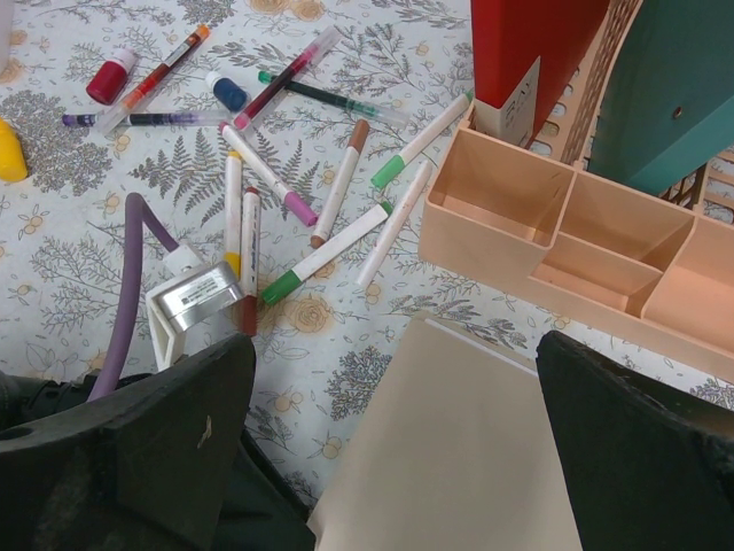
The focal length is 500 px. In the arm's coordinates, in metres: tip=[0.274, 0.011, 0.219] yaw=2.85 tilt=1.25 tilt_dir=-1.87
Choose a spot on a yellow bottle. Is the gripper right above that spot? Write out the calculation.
Yellow bottle: pixel (2, 140)
Where the gripper would land: (393, 417)
Gap right in the picture ≈ -0.320 m
Gap up in the picture ≈ 0.215 m
Picture right, in the arm's axes = (cos(yaw), sin(yaw)) = (cos(2.85), sin(2.85)) = (-0.958, 0.287)
Picture up, in the arm's axes = (-sin(yaw), cos(yaw)) = (-0.287, -0.958)
Move = gap right × picture right + gap up × picture up = -0.320 × (-0.958, 0.287) + 0.215 × (-0.287, -0.958) = (0.245, -0.298) m
New position = tip + move = (0.274, 0.011) + (0.245, -0.298) = (0.519, -0.287) m
Distance to move = √(0.245² + (-0.298)²) = 0.386 m
Lined up (within 0.02 m)? 0.386 ≥ 0.02, so no
